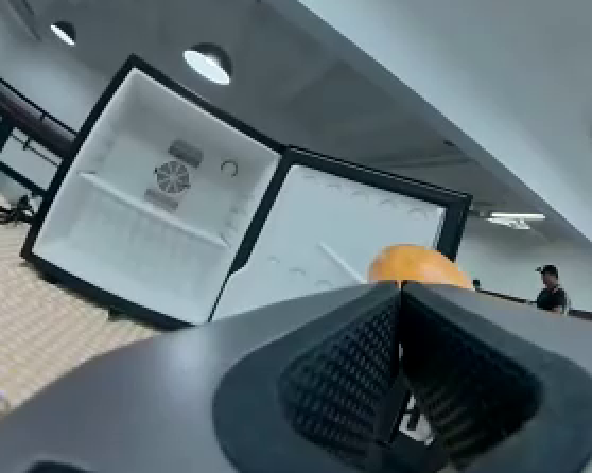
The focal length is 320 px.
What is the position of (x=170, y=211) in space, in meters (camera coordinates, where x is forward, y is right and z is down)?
(0.894, -0.335, -0.056)

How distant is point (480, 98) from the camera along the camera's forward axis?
2.038 metres

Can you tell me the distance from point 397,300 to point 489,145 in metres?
2.540

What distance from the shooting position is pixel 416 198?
1.870ft

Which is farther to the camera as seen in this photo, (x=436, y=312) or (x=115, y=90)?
(x=115, y=90)

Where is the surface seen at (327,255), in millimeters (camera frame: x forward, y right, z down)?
(638, 59, 37)

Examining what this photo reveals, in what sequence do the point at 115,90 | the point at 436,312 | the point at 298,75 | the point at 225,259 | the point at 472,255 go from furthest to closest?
the point at 472,255 → the point at 298,75 → the point at 225,259 → the point at 115,90 → the point at 436,312

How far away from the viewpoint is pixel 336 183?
65.3 centimetres

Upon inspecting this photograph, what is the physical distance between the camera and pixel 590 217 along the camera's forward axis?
2.919 metres

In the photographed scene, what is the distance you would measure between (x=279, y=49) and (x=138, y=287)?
311.0 cm

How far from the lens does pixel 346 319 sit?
0.305 ft

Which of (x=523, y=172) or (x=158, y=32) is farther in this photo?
(x=158, y=32)

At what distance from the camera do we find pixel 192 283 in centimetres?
94.2

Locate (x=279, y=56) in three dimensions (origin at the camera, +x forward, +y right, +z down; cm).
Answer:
(321.3, -27.7, -193.2)

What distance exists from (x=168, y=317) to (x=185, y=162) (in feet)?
1.296

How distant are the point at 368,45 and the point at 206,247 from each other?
4.793 feet

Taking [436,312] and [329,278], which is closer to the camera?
[436,312]

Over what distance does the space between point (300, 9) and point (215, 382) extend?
73.97 inches

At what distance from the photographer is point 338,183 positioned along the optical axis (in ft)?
2.135

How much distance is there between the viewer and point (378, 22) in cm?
163.3

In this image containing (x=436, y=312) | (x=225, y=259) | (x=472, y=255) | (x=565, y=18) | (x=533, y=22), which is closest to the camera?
(x=436, y=312)

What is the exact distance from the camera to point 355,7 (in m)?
1.560

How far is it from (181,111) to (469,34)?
2375mm
